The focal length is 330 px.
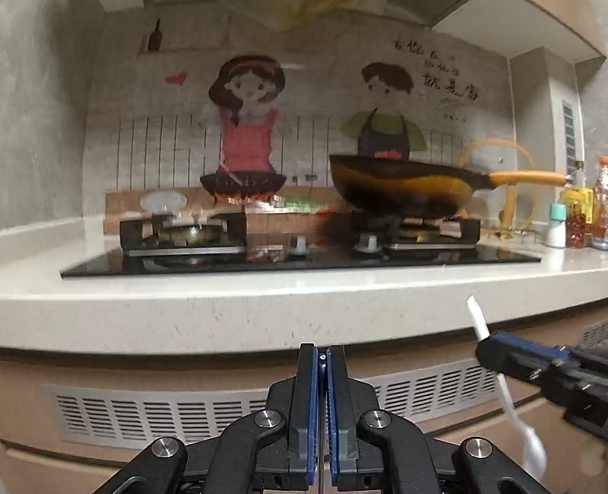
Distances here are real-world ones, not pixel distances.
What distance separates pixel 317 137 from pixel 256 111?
0.177 meters

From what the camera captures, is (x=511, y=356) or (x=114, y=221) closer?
(x=511, y=356)

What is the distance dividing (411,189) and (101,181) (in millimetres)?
761

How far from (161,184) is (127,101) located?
26.2 centimetres

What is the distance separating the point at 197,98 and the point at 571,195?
1.052 meters

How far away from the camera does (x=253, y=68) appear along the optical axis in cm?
78.8

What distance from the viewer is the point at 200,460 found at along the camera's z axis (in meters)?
0.064

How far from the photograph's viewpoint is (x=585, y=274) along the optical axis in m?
0.353

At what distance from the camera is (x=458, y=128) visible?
3.018 feet

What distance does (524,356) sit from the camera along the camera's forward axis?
13.1 centimetres

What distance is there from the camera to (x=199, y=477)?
0.194ft

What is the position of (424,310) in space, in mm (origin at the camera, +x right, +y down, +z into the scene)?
(117, 61, 301)

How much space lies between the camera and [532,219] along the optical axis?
90.0 centimetres

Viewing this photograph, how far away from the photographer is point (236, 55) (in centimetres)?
77.3

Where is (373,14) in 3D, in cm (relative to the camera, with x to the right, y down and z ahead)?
(20.3, -72.3, 81.7)

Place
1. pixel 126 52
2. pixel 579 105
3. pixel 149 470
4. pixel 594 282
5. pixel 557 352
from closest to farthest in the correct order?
pixel 149 470 → pixel 557 352 → pixel 594 282 → pixel 126 52 → pixel 579 105

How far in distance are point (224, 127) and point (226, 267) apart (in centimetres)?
56.9

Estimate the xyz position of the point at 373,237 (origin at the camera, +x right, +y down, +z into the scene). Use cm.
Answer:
(9.7, -1.3, 45.2)

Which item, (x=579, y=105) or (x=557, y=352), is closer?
(x=557, y=352)

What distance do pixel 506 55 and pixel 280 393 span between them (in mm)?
1343

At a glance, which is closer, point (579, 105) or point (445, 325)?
point (445, 325)

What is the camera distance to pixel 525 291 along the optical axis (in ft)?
1.073

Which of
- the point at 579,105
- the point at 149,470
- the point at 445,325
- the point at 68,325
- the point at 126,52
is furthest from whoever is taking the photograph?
the point at 579,105
